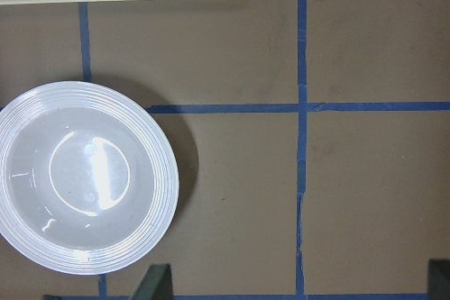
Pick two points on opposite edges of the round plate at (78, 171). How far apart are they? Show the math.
True span ≈ 22.3 cm
Edges: (78, 82), (78, 274)
Span in the image = 274 − 82 = 192 px
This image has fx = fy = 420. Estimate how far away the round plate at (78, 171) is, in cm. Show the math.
Depth = focal length × true span ÷ span in the image = 420 × 22.3 ÷ 192 = 48.8 cm
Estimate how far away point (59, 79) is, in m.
0.47
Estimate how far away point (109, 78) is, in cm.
47.5
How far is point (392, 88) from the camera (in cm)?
47.6
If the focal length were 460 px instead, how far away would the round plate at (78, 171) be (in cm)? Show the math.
Depth = focal length × true span ÷ span in the image = 460 × 22.3 ÷ 192 = 53.4 cm
